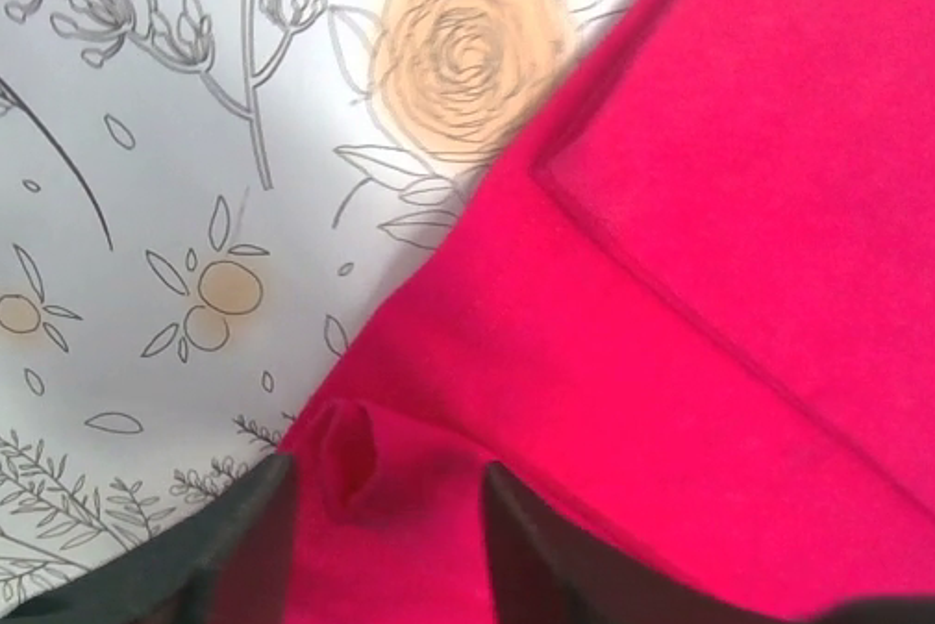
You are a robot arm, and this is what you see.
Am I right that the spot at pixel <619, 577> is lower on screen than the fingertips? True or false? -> True.
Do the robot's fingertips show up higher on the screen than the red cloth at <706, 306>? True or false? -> False.
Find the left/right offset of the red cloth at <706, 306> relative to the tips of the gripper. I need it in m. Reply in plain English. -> The arm's lateral step to align the jaws with the red cloth at <706, 306> is 0.07 meters right.
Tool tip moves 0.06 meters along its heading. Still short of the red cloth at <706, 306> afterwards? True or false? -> false
